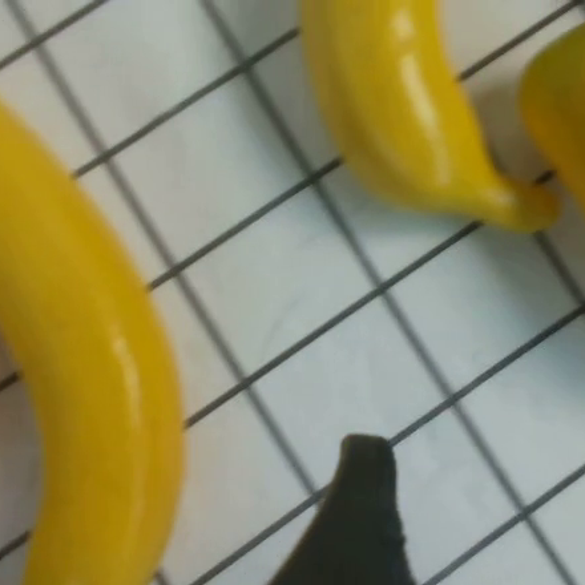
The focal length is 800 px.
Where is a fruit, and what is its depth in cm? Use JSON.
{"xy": [398, 113], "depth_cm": 20.8}
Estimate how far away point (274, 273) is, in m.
0.240
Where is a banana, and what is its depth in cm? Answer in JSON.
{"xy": [55, 279], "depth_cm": 20.3}
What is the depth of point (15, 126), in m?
0.216
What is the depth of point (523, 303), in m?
0.242
